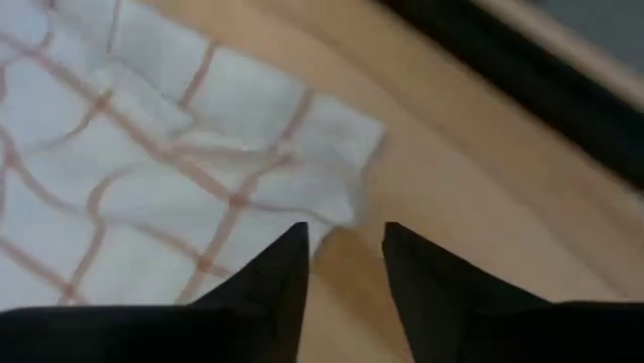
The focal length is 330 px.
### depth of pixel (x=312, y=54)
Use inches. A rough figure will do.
7 inches

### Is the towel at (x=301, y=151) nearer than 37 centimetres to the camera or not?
yes

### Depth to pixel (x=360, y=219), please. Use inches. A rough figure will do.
7 inches

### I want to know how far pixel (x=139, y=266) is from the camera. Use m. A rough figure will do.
0.18 metres

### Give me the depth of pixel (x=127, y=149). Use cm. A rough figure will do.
20 centimetres

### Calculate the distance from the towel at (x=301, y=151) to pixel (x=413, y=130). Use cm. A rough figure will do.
6 centimetres

